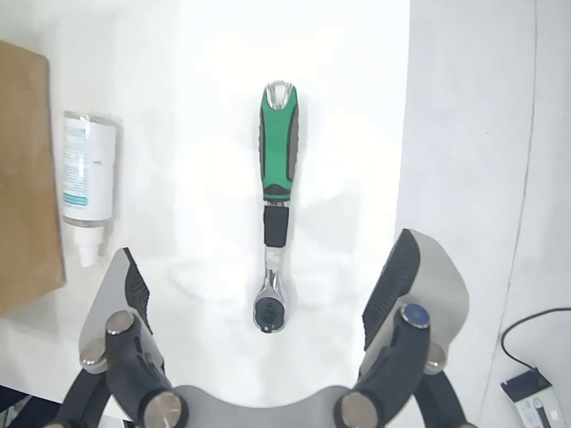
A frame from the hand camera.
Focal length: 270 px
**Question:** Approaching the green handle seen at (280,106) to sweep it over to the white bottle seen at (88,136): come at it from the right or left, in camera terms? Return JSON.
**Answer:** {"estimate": "right"}

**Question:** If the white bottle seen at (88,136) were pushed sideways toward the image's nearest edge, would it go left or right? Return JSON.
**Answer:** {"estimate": "left"}

